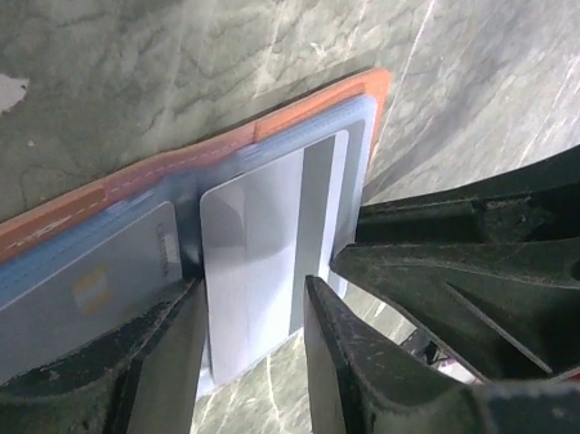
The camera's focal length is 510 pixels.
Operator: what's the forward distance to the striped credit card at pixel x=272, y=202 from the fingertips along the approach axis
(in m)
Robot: That'd be 0.019 m.
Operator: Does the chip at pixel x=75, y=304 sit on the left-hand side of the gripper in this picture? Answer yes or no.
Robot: Yes.
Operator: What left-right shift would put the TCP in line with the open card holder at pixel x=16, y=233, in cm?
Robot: Around 5.3 cm left.
